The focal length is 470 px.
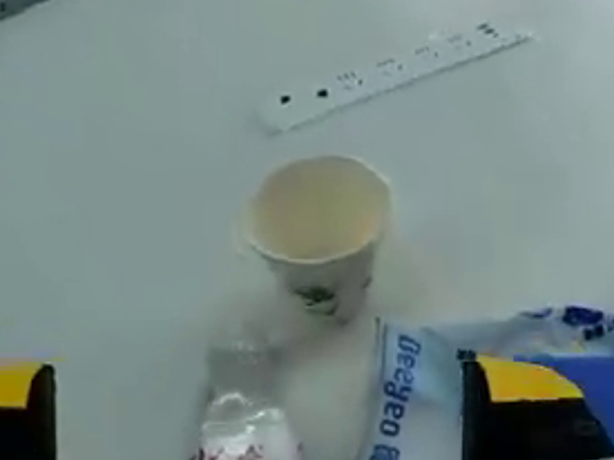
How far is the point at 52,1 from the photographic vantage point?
0.70 meters

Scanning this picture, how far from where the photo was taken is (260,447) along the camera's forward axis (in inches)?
7.30

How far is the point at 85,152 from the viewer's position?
1.326ft

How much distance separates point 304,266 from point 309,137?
7.22 inches

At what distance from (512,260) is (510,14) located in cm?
31.4

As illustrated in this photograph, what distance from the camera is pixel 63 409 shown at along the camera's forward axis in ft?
0.84

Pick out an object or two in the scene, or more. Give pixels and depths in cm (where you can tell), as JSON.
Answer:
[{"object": "paper cup", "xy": [318, 226], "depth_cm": 26.9}, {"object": "white table", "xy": [603, 10], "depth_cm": 43.5}, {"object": "blue-and-white packet", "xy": [581, 378]}, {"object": "white power strip", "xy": [391, 74], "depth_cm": 40.9}]

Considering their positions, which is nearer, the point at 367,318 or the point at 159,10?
the point at 367,318

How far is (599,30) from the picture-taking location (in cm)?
41.2

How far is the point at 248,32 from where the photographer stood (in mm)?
493

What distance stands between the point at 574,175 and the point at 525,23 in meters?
0.22

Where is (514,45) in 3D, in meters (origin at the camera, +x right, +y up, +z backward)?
(0.212, 0.174, -0.413)

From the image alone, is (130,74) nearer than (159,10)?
Yes

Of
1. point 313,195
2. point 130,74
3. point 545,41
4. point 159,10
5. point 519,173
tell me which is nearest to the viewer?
point 313,195

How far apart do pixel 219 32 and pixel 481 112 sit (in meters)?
0.31

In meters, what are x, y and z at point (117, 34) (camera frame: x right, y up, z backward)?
(-0.251, 0.255, -0.550)

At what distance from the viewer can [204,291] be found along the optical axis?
30.1 centimetres

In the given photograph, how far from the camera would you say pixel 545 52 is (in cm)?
40.0
